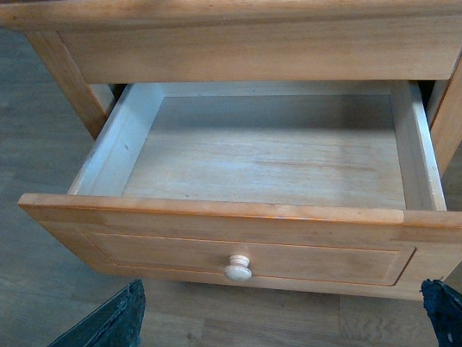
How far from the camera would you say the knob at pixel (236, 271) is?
roughly 30.3cm

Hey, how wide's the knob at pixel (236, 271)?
roughly 2.0cm

